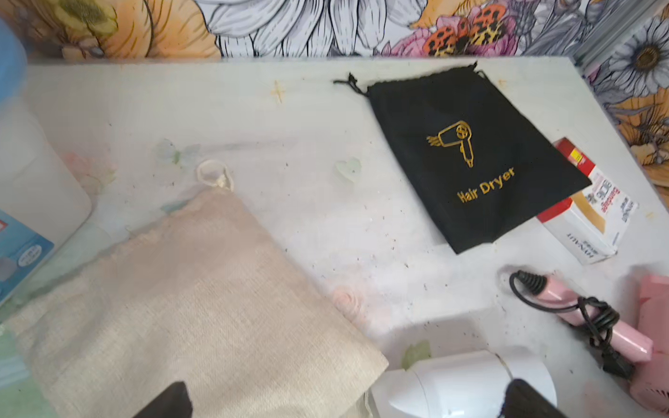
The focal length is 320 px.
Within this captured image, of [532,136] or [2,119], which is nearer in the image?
[2,119]

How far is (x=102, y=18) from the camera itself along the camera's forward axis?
14.55 inches

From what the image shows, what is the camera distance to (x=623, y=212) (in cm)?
41.1

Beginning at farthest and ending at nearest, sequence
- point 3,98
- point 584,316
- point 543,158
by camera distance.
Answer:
point 543,158 → point 584,316 → point 3,98

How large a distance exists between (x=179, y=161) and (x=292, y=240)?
15.0 centimetres

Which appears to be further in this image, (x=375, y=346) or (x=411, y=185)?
(x=411, y=185)

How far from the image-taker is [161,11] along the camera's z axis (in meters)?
0.380

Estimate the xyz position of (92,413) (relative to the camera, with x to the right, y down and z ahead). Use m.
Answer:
(-0.189, 0.151, 0.257)

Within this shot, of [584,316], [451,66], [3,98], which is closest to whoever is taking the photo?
[3,98]

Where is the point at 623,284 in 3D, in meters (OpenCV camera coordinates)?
(0.400, 0.099, 0.416)

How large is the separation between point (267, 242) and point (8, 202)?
189 mm

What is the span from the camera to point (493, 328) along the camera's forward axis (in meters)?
0.351

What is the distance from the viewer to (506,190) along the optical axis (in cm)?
40.1

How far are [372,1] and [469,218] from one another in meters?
0.305

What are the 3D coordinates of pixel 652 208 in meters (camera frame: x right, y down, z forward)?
(0.521, -0.001, 0.492)

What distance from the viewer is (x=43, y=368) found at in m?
0.263

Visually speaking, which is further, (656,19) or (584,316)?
(656,19)

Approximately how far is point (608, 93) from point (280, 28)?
66.9 centimetres

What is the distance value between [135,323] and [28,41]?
0.315m

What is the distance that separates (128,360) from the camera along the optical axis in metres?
0.274

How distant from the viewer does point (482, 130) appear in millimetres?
451

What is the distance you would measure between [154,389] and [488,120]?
1.606 ft

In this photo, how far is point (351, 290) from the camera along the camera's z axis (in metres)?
0.339
